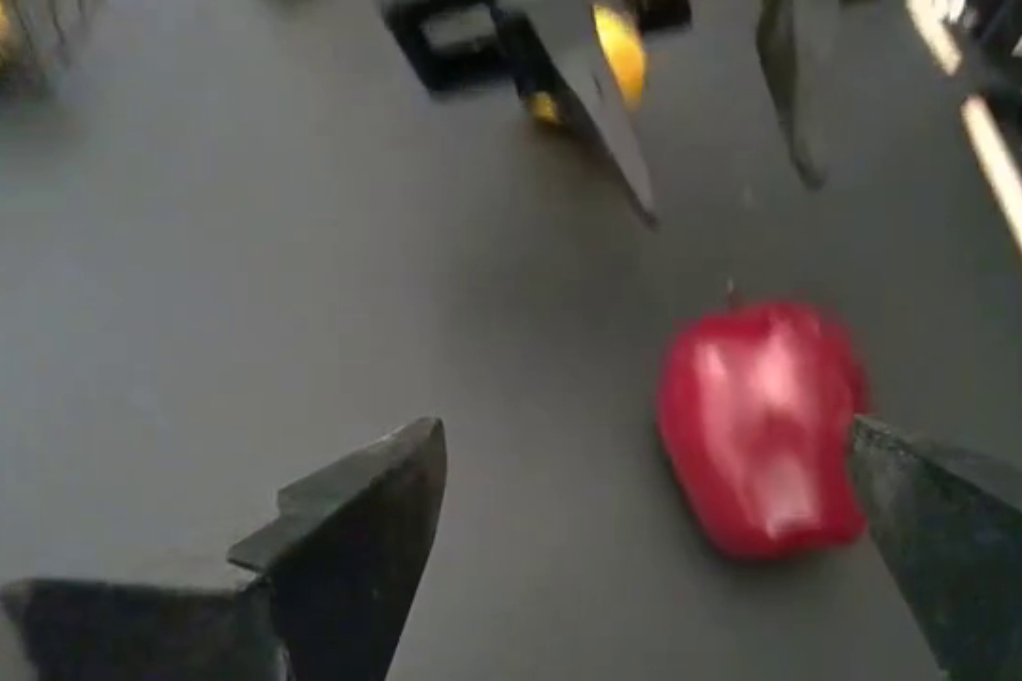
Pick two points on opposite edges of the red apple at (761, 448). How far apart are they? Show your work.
Actual span ≈ 7.8 cm
Endpoints: (761, 303), (761, 557)
Span in pixels = 557 - 303 = 254 px
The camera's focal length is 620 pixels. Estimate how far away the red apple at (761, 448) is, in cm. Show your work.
Distance = focal length × actual span / span in pixels = 620 × 7.8 / 254 = 19.0 cm
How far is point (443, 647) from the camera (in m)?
0.190
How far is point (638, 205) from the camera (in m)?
0.192
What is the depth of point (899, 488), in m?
0.086
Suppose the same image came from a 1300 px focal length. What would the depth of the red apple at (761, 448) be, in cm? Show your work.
Distance = focal length × actual span / span in pixels = 1300 × 7.8 / 254 = 39.9 cm
